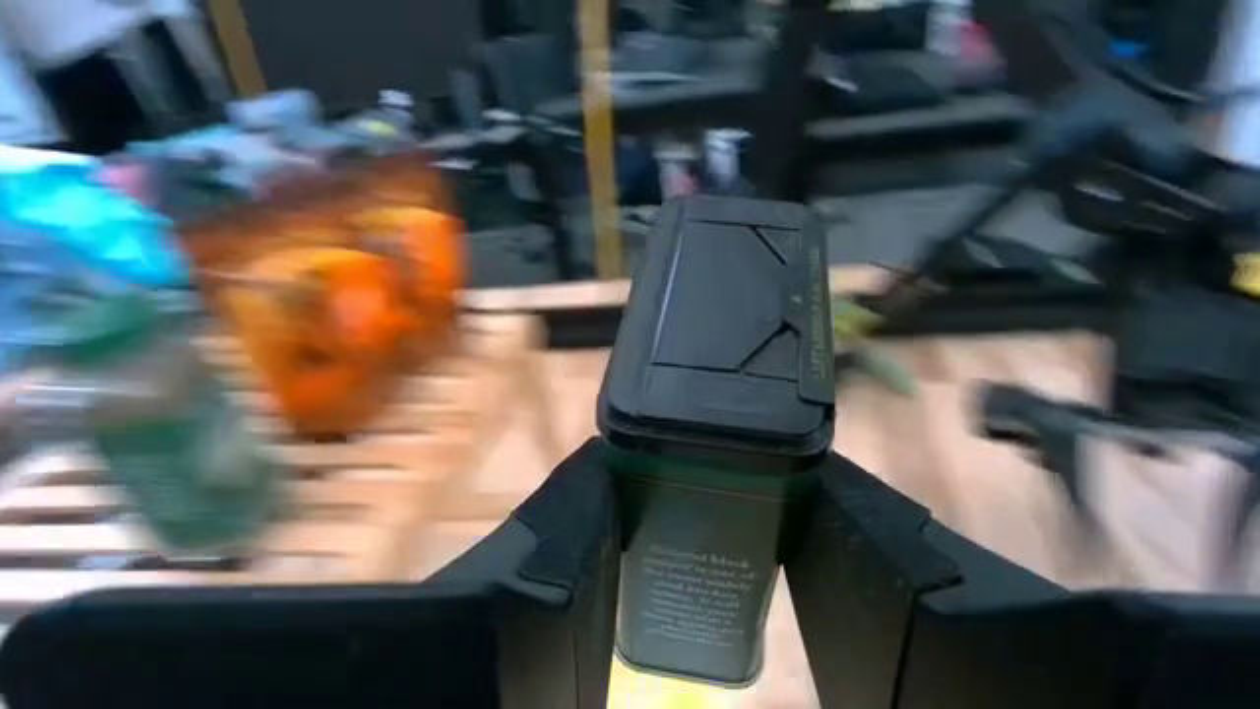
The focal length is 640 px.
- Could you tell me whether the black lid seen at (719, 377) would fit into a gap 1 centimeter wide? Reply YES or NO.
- NO
